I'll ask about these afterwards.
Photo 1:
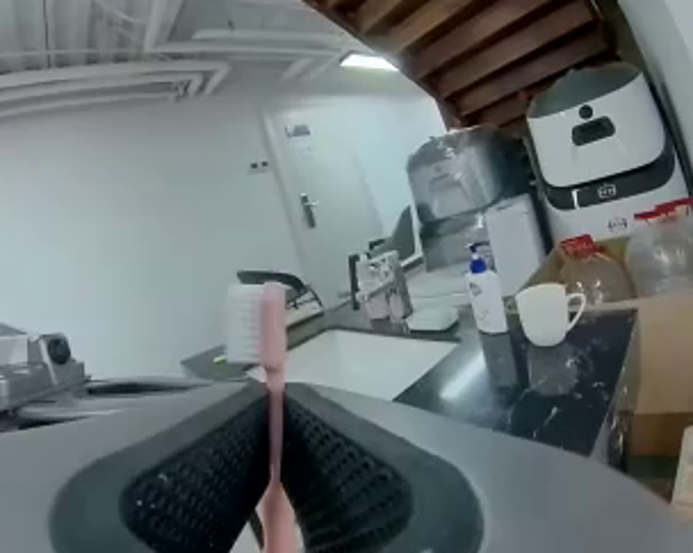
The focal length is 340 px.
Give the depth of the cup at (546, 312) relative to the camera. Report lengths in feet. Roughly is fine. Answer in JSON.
{"answer_ft": 2}

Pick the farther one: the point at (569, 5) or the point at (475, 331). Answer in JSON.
{"answer": "point at (569, 5)"}

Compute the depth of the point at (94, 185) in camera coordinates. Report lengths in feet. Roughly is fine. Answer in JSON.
{"answer_ft": 7}

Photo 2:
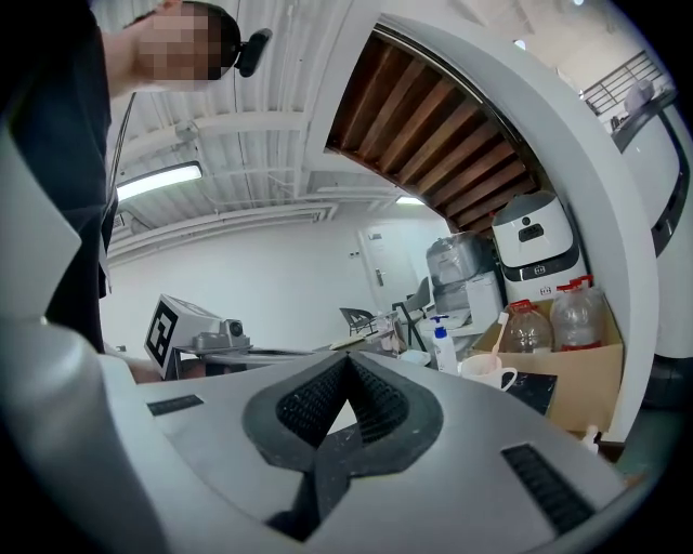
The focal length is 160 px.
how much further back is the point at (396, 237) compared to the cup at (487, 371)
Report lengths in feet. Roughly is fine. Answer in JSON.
{"answer_ft": 11}

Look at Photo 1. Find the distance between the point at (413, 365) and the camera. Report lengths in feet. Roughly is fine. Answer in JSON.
{"answer_ft": 2}

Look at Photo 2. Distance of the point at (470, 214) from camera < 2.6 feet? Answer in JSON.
{"answer": false}

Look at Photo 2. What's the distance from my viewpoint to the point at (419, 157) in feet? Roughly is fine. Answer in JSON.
{"answer_ft": 5}

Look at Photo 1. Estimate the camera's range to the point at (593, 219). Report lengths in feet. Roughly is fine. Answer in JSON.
{"answer_ft": 4}

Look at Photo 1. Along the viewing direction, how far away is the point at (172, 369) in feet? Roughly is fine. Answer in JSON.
{"answer_ft": 8}

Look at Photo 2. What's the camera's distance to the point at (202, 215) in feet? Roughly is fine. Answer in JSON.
{"answer_ft": 7}

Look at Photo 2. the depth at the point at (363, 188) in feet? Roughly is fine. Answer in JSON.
{"answer_ft": 8}

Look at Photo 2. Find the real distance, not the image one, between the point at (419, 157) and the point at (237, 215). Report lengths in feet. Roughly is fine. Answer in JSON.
{"answer_ft": 8}

